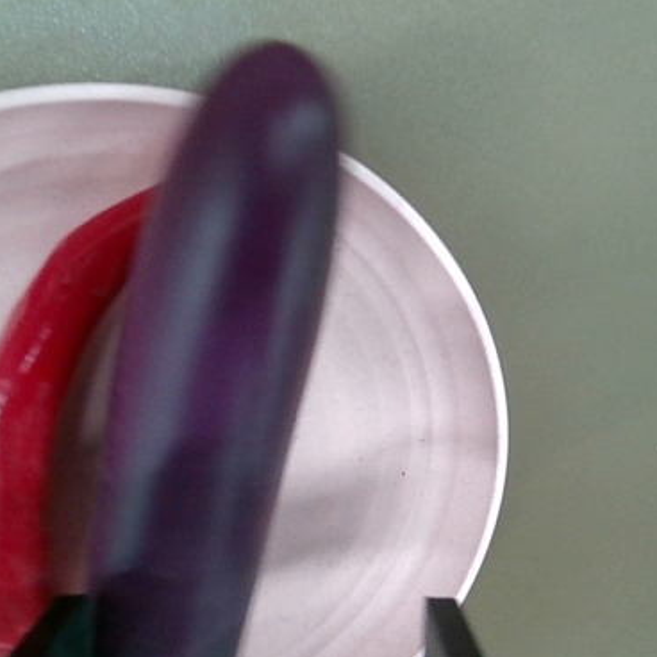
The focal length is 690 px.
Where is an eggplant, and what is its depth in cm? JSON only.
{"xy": [207, 443], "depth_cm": 14.2}
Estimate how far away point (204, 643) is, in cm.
15.8
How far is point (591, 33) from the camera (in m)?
0.184
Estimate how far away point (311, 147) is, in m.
0.141
